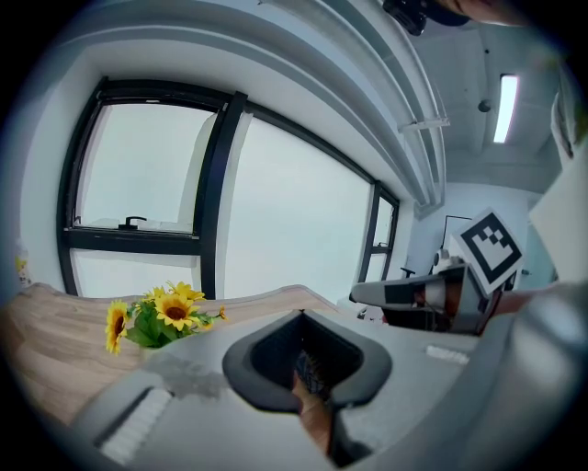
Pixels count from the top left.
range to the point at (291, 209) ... 97 centimeters
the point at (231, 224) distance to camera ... 76 centimeters
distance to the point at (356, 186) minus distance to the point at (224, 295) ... 60 centimeters
